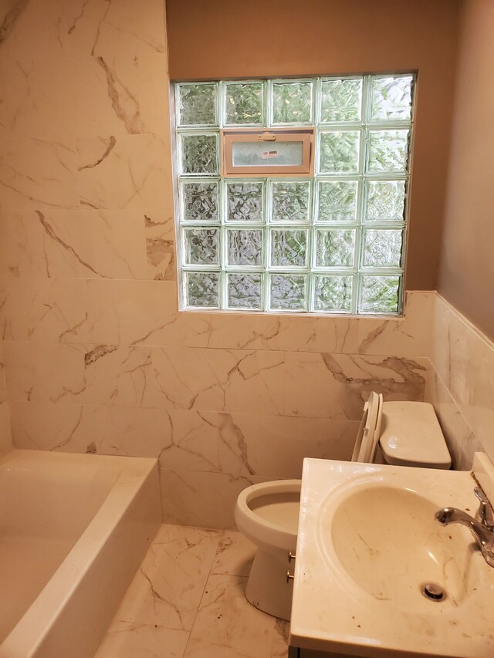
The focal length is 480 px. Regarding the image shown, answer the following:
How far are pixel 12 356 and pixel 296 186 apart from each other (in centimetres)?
139

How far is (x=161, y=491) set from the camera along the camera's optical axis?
83.3 inches

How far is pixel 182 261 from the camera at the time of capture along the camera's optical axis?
6.38 ft

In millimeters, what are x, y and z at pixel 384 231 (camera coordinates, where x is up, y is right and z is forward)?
(365, 514, 1791)

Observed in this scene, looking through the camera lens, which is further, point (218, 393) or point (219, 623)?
point (218, 393)

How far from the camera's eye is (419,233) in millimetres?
1707

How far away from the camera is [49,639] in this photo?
1.26 metres

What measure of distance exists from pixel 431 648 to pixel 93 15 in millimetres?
2080

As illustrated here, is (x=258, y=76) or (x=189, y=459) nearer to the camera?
(x=258, y=76)

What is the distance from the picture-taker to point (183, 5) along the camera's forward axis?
5.56 ft

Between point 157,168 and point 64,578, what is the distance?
1.42 m

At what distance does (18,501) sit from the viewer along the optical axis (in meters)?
2.01

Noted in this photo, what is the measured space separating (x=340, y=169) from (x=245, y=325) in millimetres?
686

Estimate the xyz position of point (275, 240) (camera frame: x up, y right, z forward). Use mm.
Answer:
(348, 111, 1872)

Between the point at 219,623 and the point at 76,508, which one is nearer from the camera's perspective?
the point at 219,623

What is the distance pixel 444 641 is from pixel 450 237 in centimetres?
118

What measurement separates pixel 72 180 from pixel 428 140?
1324 millimetres

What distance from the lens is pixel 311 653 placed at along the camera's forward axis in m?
0.75

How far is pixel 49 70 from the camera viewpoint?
70.6 inches

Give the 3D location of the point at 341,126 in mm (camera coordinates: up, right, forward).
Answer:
(729, 341, 1721)

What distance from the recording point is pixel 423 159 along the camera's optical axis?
1649 mm
